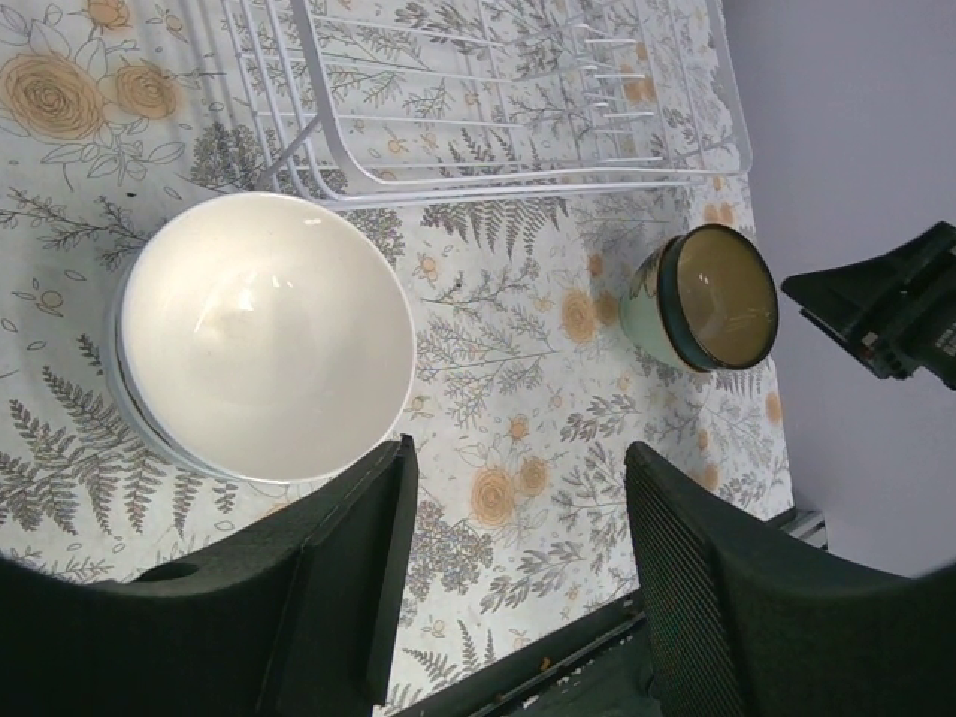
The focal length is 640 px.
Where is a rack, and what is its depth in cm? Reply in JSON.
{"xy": [463, 100], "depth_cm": 47.1}
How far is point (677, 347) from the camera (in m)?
0.514
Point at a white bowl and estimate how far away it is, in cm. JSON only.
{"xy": [265, 320], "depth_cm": 30.8}
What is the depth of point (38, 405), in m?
0.270
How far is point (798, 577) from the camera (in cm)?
6.8
